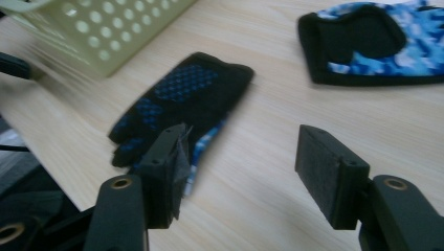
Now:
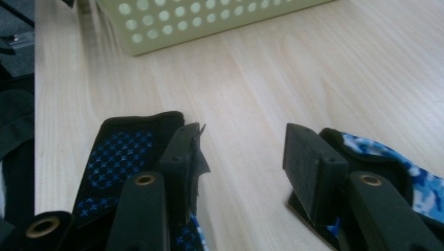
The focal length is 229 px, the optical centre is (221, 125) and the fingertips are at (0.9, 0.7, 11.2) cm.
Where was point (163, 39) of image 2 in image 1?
[127, 47]
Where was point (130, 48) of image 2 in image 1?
[101, 69]
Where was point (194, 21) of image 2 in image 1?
[144, 20]
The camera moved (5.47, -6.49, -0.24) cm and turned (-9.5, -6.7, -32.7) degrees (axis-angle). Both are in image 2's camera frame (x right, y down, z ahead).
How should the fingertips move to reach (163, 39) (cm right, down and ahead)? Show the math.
Match in image 1: (127, 47)
Lens distortion: small
Without the rotation = (127, 47) rotated by (9.5, 6.7, 32.7) degrees = (219, -28)
Parallax in y = -28 - 39 = -67 px
Pixels from centre = -28 - 125 = -153 px
Depth = (focal length · move down - pixels from centre · move ahead) / parallax = (229 · (-6.49) - (-153) · (-0.24)) / (-67) = (-1486.21 - 36.72) / (-67) = -1522.93 / (-67) = 22.7 cm
Right of the camera = (x - centre x) · depth / focal length = (163 - 221) · 22.7 / 229 = -5.7 cm
Down from the camera = (y - centre y) · depth / focal length = (39 - 125) · 22.7 / 229 = -8.5 cm
Offset = (right, down, depth) - fingertips = (-5.7, -8.5, 22.7) - (0.9, 0.7, 11.2) = (-6.6, -9.2, 11.5) cm
Between the fingers? no
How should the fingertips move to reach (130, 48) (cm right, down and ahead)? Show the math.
Match in image 1: (101, 69)
Lens distortion: small
Without the rotation = (101, 69) rotated by (9.5, 6.7, 32.7) degrees = (185, -20)
Parallax in y = -20 - 48 = -68 px
Pixels from centre = -20 - 125 = -145 px
Depth = (focal length · move down - pixels from centre · move ahead) / parallax = (229 · (-6.49) - (-145) · (-0.24)) / (-68) = (-1486.21 - 34.8) / (-68) = -1521.01 / (-68) = 22.4 cm
Right of the camera = (x - centre x) · depth / focal length = (130 - 221) · 22.4 / 229 = -8.9 cm
Down from the camera = (y - centre y) · depth / focal length = (48 - 125) · 22.4 / 229 = -7.5 cm
Offset = (right, down, depth) - fingertips = (-8.9, -7.5, 22.4) - (0.9, 0.7, 11.2) = (-9.8, -8.2, 11.2) cm
Between the fingers? no
